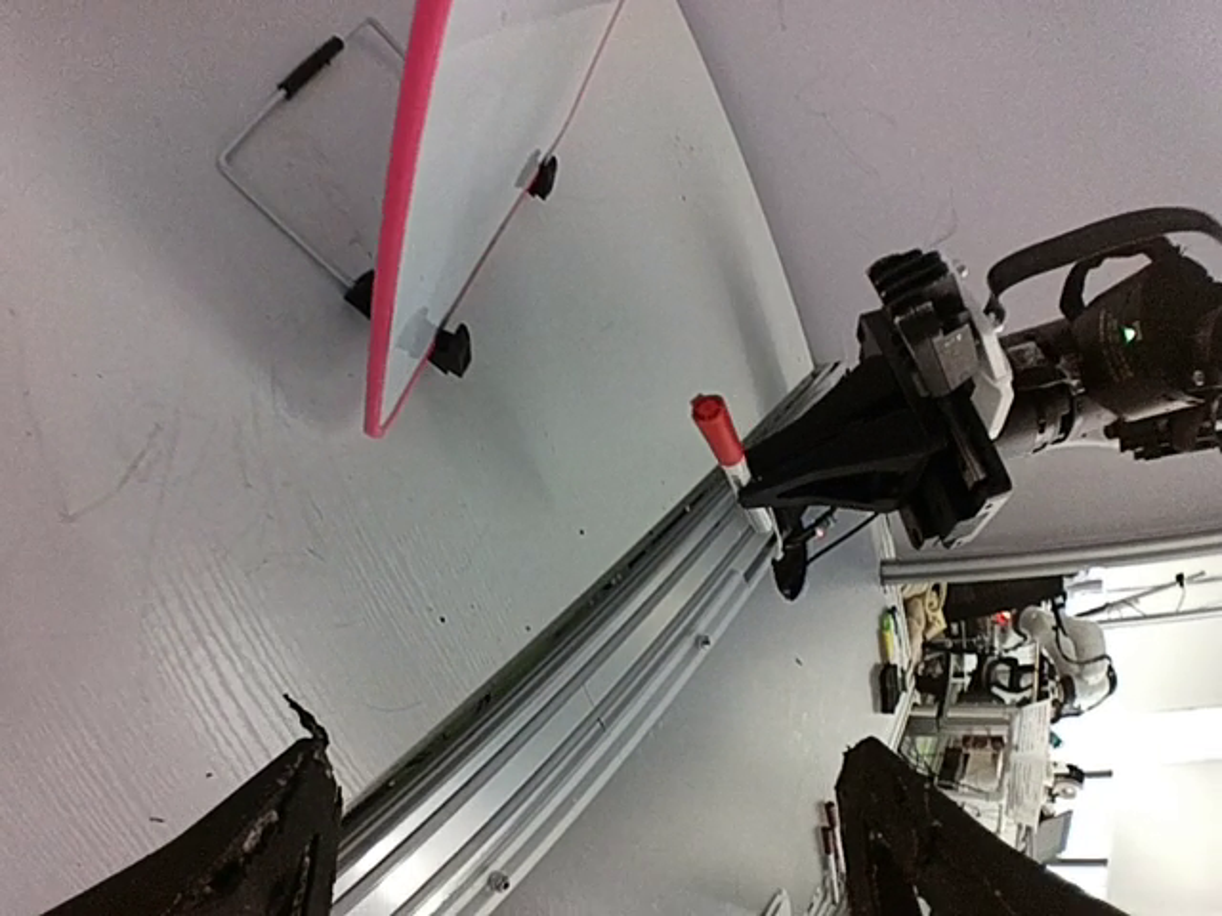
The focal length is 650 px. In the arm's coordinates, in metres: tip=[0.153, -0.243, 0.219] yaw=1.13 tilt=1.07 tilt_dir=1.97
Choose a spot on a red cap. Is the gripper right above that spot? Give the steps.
Red cap: at (711, 411)
Where the gripper would land: (195, 656)
Error right in the image ≈ 0.113 m
Error up in the image ≈ 0.098 m
Image right, in the arm's axes = (cos(yaw), sin(yaw)) = (cos(1.13), sin(1.13)) = (0.427, 0.904)
Image up, in the arm's axes = (-sin(yaw), cos(yaw)) = (-0.904, 0.427)
Move = error right × image right + error up × image up = 0.113 × (0.427, 0.904) + 0.098 × (-0.904, 0.427) = (-0.040, 0.144) m
New position = tip + move = (0.153, -0.243) + (-0.040, 0.144) = (0.113, -0.099) m
Distance to move = √((-0.040)² + 0.144²) = 0.149 m
Lined up (within 0.02 m)? 0.149 ≥ 0.02, so no
